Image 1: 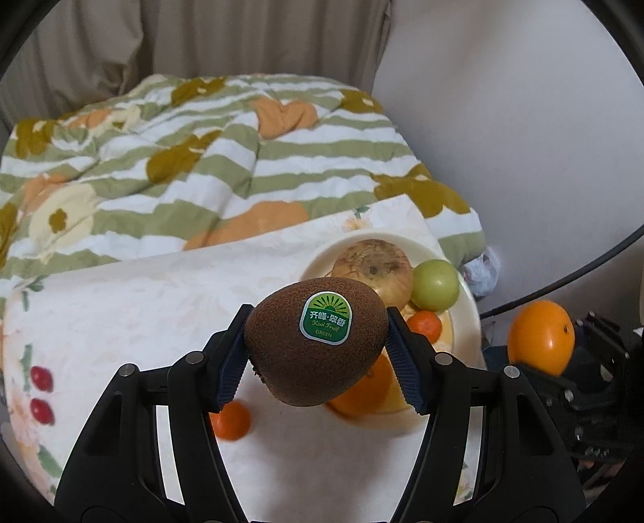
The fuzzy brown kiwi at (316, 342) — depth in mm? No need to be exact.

81 millimeters.

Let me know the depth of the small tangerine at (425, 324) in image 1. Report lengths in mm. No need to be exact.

204 millimeters.

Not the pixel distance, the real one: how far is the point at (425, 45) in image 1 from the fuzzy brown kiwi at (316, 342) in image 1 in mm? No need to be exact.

1073 millimeters.

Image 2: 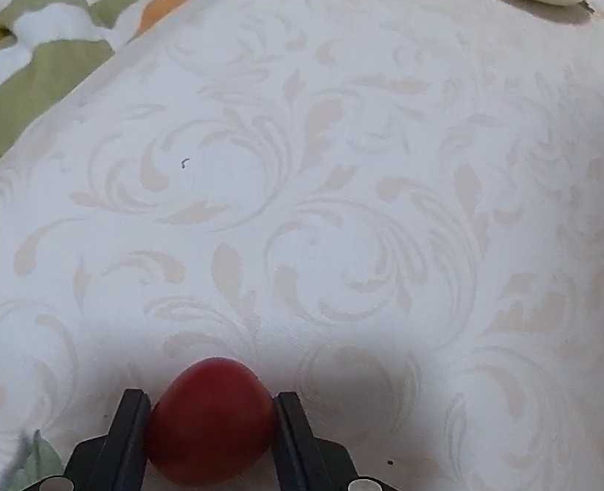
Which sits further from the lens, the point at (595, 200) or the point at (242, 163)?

The point at (595, 200).

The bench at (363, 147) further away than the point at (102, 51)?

No.

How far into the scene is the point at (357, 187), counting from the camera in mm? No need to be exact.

166 millimeters.

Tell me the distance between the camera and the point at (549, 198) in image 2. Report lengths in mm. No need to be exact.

182 millimeters.

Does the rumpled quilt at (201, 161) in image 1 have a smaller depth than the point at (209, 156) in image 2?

No.

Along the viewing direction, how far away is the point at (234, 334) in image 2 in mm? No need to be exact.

134 millimeters.

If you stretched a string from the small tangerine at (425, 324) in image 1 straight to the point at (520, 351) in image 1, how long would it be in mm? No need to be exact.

104 millimeters.

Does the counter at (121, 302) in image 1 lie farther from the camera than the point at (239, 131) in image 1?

No.

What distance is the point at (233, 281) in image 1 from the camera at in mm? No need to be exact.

232 millimeters.

